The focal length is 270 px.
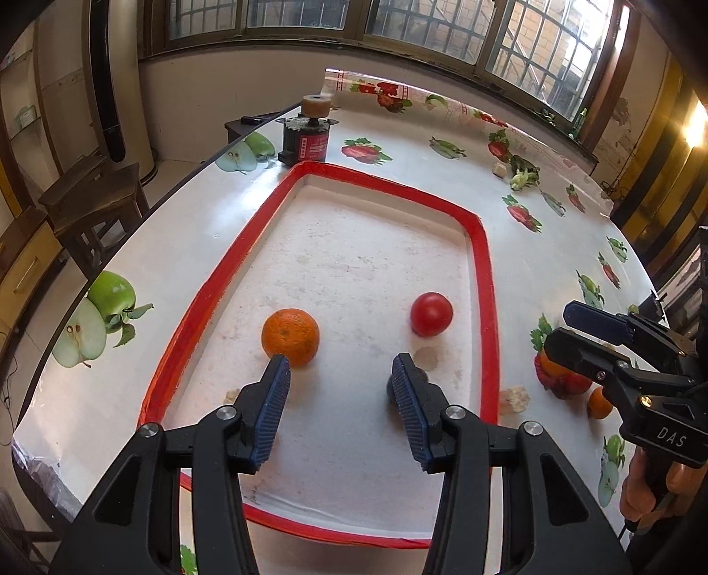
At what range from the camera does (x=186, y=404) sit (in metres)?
0.144

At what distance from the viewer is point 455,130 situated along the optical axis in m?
0.485

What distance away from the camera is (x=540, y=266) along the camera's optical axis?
28.6 centimetres

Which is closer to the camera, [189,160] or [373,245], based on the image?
[373,245]

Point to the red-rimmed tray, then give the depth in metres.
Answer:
[486,283], 0.217 metres

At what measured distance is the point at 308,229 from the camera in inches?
9.75

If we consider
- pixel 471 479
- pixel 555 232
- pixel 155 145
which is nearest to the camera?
pixel 471 479

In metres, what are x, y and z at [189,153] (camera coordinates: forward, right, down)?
(1.514, -1.049, -0.951)

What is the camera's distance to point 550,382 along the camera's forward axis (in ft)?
0.629

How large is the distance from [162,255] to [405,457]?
243 millimetres

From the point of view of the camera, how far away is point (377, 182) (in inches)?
10.68

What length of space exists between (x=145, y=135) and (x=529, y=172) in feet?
6.655

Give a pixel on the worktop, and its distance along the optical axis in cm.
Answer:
(168, 248), 20.3 cm

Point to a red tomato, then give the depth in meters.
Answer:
(430, 313), 0.185 meters

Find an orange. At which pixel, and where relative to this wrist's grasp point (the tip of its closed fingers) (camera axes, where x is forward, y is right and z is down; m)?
(290, 337), offset (0.023, -0.028, -0.008)

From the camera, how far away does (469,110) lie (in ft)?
1.347

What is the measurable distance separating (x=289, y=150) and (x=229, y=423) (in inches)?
12.19

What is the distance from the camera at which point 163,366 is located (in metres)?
0.129

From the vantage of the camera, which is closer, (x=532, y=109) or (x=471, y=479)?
(x=471, y=479)

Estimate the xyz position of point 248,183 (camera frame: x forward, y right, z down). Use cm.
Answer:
(27.9, -10.2, -12.0)

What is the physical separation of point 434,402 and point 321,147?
0.310 m
